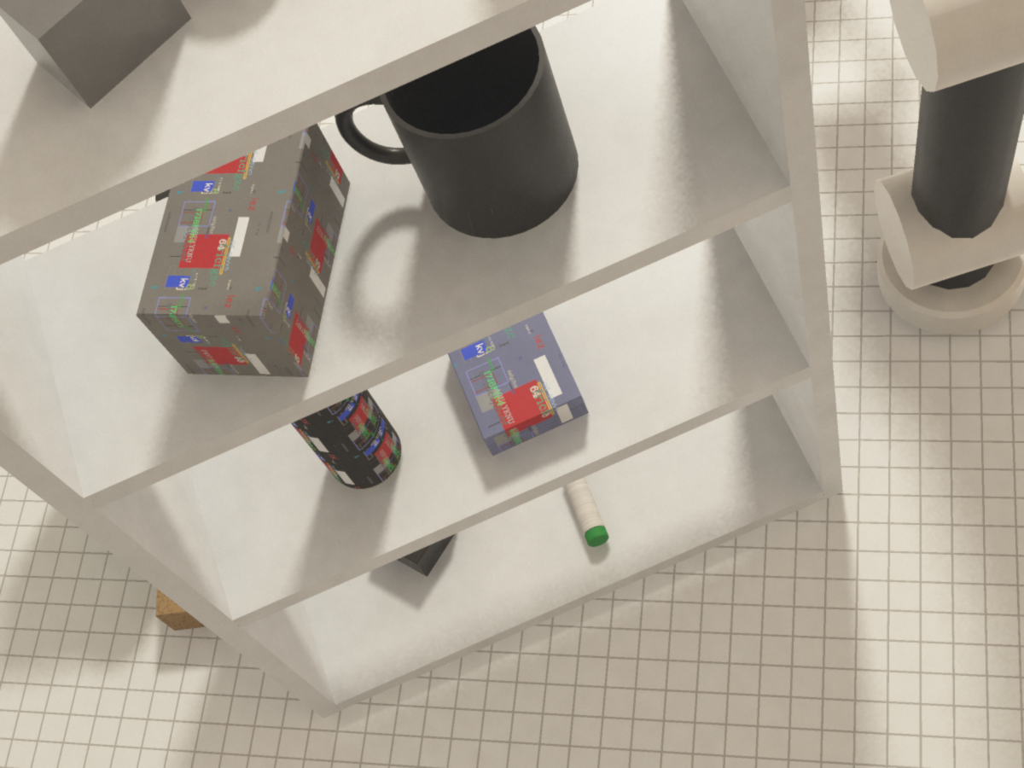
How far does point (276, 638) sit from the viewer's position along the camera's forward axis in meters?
1.144

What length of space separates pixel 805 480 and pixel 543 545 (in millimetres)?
218

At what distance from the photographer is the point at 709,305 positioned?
42.36 inches

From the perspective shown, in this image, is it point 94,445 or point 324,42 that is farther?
point 94,445

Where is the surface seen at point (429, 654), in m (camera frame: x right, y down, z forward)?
(-0.066, 0.218, 1.242)

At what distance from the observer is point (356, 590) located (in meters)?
1.281

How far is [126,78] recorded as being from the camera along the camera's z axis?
2.254 feet

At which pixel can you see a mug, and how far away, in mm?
(490, 160), 807 mm

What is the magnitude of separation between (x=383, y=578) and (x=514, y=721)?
164 mm

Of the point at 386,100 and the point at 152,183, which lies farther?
the point at 386,100

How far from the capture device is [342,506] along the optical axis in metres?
1.069

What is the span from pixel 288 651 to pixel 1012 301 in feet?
2.126

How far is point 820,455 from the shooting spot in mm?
1167

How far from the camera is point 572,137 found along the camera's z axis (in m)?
0.869

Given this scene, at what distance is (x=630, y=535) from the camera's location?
49.21 inches

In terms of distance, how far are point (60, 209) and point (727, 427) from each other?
28.52 inches

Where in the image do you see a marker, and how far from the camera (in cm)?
(587,513), 124.7 cm

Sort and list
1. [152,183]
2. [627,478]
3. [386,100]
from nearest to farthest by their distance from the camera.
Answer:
1. [152,183]
2. [386,100]
3. [627,478]

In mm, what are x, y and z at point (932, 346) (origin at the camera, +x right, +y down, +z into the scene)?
(350, -32, 1284)
